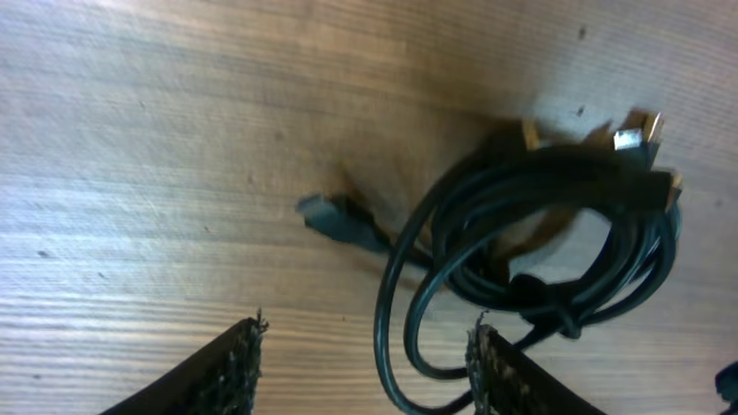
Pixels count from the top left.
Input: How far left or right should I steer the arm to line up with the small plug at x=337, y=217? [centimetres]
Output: 1.3 cm to the left or so.
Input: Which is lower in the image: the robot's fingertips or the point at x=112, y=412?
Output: In the image, the point at x=112, y=412 appears lower than the robot's fingertips.
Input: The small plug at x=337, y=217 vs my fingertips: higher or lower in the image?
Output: The small plug at x=337, y=217 is higher in the image.
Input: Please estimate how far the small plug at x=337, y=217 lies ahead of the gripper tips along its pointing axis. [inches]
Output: 2.9 in.
